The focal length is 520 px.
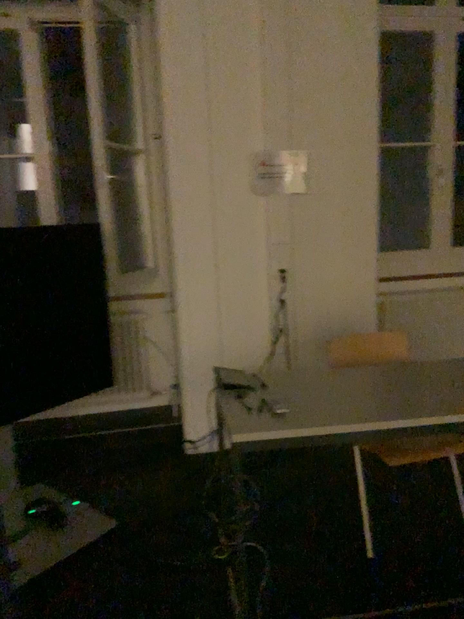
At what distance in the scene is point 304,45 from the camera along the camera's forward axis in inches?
111

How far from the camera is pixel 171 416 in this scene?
138 inches

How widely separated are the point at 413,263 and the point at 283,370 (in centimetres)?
171

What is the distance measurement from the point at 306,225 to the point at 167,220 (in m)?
0.94

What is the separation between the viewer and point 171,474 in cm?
287

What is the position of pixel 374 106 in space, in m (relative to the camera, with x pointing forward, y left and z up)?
(2.95, -0.82, 1.12)

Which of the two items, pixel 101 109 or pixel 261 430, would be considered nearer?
pixel 261 430

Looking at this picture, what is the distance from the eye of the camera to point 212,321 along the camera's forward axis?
301 centimetres

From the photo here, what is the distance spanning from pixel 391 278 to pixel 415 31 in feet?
5.35

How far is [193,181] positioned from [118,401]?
156cm

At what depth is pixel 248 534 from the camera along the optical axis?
90.9 inches

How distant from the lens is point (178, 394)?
3336mm

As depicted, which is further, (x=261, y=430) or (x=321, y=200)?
(x=321, y=200)

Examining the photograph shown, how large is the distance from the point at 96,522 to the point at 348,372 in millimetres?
1329

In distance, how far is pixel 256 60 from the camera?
2809mm

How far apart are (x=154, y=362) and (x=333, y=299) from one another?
1293mm

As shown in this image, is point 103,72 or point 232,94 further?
point 103,72

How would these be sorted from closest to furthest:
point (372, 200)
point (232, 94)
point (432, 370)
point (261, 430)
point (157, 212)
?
point (261, 430)
point (432, 370)
point (232, 94)
point (372, 200)
point (157, 212)

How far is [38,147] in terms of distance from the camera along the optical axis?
3156mm

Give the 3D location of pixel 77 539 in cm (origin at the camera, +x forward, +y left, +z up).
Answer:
(229, 68, -104)

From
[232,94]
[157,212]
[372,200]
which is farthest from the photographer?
[157,212]

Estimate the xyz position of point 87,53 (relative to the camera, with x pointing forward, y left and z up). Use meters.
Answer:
(2.68, 0.74, 1.29)

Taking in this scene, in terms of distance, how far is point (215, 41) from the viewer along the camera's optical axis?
277 cm
